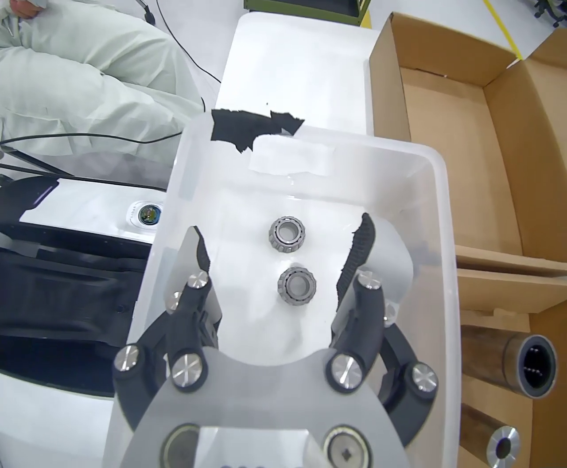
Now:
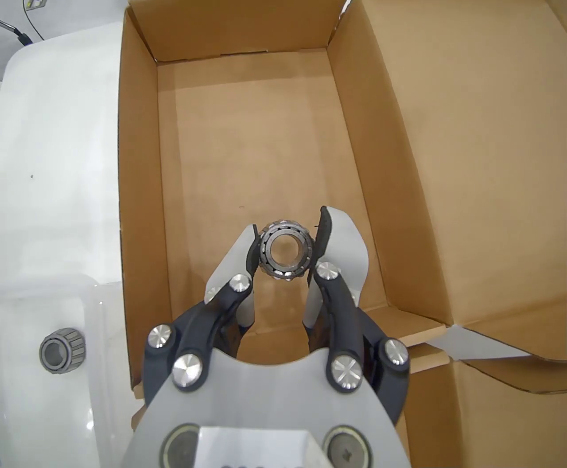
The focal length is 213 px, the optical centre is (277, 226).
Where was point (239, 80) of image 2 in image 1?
[428, 89]
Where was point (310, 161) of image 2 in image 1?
[475, 155]
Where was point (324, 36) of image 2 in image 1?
[488, 79]
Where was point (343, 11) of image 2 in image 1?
[507, 68]
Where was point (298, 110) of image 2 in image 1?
[466, 120]
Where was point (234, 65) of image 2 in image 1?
[424, 79]
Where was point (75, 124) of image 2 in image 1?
[305, 80]
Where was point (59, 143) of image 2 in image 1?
[292, 89]
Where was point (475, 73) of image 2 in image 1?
out of view
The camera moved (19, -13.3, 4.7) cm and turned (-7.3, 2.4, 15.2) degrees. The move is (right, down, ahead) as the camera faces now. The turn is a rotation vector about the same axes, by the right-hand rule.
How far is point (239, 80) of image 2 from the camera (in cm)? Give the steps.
Match in image 1: (428, 89)
Lens distortion: too large to triangulate
Estimated depth: about 22.9 cm
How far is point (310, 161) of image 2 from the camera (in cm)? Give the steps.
Match in image 1: (475, 155)
Lens distortion: too large to triangulate
Estimated depth: about 21.8 cm
